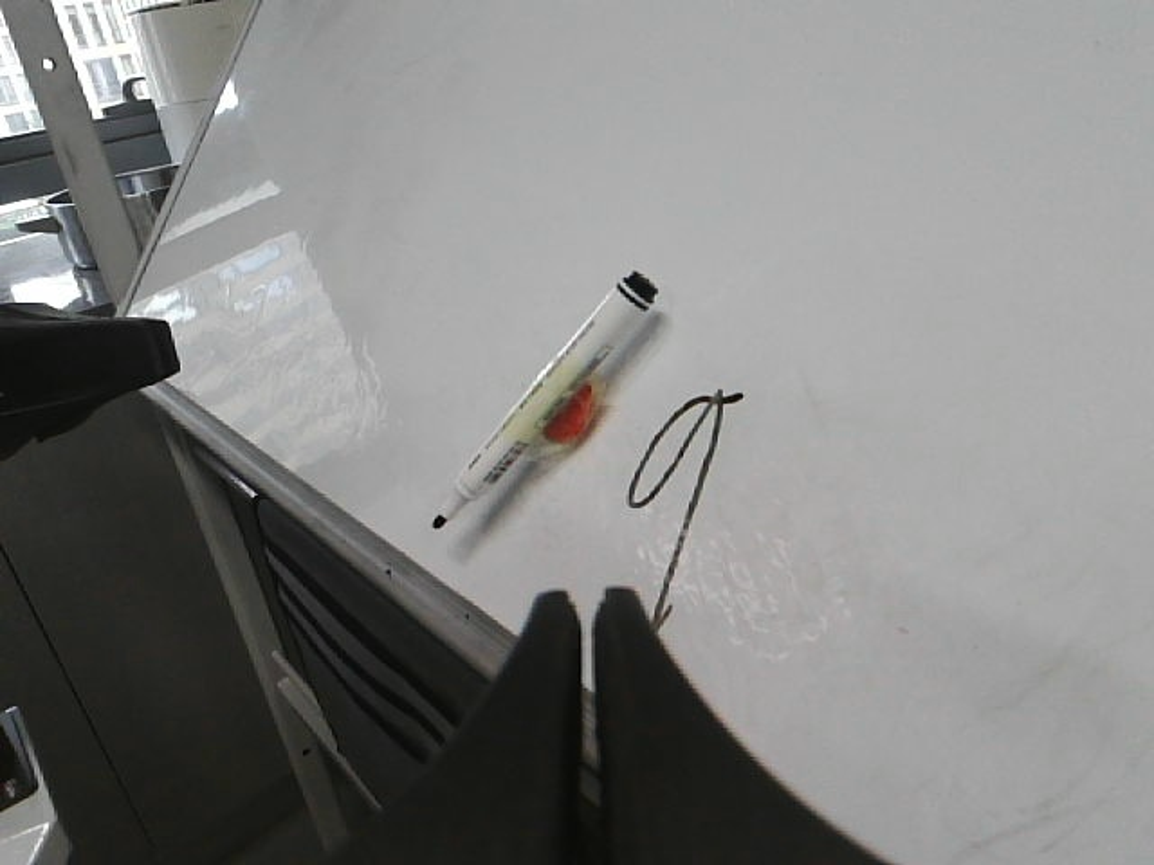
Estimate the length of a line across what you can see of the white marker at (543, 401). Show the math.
Physical size ≈ 13.6 cm
Edge pixels: (436, 527), (648, 281)
Size in the image = sqrt((648 - 436)^2 + (527 - 281)^2) = 325 px
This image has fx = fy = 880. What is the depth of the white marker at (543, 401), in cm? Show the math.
Depth = focal length * physical size / size in the image = 880 * 13.6 / 325 = 36.8 cm
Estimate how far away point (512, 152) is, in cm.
45.1
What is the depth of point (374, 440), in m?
0.47
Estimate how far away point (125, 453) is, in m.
1.11
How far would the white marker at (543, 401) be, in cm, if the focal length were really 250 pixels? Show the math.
Depth = focal length * physical size / size in the image = 250 * 13.6 / 325 = 10.5 cm
